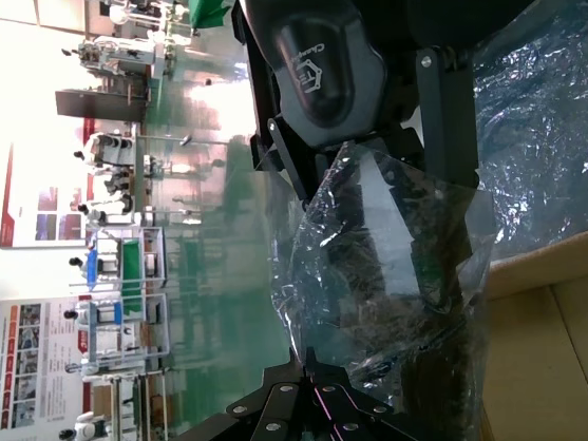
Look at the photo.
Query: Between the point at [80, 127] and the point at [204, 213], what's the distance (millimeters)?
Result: 3989
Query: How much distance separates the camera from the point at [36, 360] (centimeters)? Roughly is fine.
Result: 613
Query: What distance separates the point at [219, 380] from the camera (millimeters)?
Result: 4205
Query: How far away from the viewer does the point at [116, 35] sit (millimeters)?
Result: 6224
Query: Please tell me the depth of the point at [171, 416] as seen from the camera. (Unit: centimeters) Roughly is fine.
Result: 584
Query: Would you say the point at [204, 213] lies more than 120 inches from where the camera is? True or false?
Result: True.
